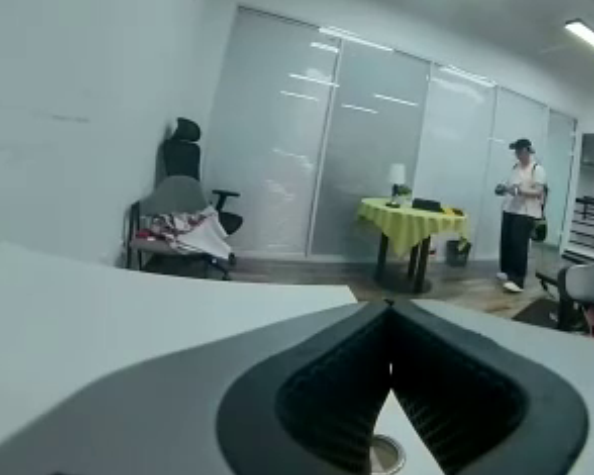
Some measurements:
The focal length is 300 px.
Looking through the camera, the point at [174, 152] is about 2.29 meters away.
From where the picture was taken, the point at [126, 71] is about 1.32 meters away.
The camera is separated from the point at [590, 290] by 0.14 meters.
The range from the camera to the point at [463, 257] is 3.10 meters.
